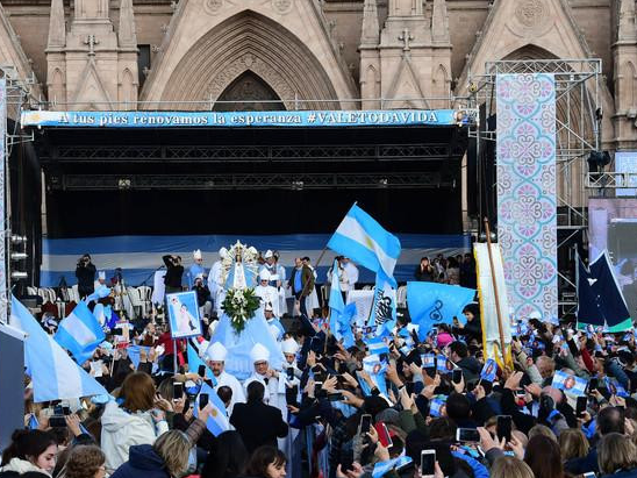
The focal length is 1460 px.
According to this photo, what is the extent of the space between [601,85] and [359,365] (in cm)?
2502

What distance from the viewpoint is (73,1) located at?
37.9 m

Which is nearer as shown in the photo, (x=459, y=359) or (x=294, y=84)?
(x=459, y=359)

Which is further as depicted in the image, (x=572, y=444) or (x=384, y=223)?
(x=384, y=223)

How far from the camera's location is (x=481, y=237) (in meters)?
32.3

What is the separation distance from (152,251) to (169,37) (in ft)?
17.9

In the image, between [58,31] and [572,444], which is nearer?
[572,444]

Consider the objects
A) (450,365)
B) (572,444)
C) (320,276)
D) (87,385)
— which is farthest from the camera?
(320,276)

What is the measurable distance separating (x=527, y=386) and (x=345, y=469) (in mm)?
3591

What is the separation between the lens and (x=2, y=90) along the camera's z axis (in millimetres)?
30139

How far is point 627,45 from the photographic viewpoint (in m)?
37.8

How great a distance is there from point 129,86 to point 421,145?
25.9 ft

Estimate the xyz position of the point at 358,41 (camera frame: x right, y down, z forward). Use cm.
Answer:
(107, -528, 3897)

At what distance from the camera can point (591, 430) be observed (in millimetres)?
11120

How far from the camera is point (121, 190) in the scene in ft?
116

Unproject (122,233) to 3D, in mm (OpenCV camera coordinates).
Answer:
(-4961, -147, 36735)

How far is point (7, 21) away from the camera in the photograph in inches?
1458

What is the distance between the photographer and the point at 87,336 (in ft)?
52.4

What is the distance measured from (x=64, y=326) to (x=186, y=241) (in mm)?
20708

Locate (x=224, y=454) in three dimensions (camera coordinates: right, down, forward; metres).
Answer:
(-0.59, 1.35, 9.16)

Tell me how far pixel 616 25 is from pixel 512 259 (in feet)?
37.2

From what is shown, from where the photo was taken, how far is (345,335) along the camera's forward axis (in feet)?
69.4

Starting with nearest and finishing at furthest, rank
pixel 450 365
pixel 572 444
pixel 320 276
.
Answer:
1. pixel 572 444
2. pixel 450 365
3. pixel 320 276
